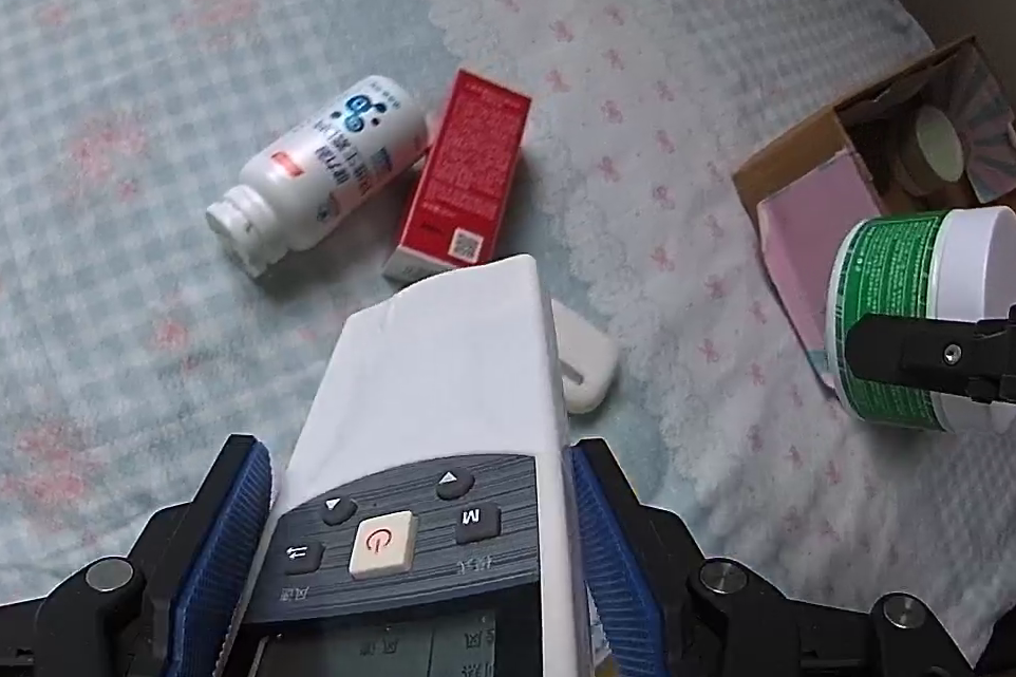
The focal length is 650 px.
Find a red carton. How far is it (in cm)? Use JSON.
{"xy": [450, 228], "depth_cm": 29.2}
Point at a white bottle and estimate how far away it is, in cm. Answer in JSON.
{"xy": [292, 194], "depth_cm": 27.5}
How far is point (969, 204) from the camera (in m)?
0.458
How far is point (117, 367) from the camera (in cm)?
27.5
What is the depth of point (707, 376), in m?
0.351
